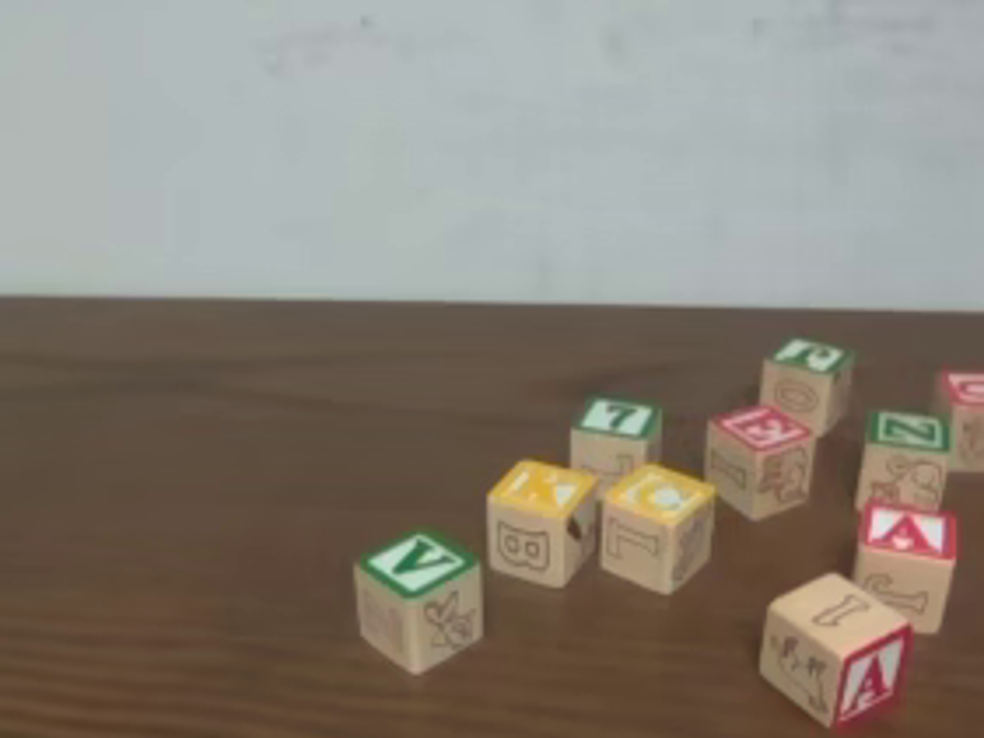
Operator: Moving the pale block at (660, 505) horizontally to reach the cube at (418, 582): right or left?
Robot: left
Operator: Is the measured width of the cube at (418, 582) below 2.8 centimetres?
Robot: nope
Operator: Does the pale block at (660, 505) span more than 8.3 centimetres in width?
Robot: nope
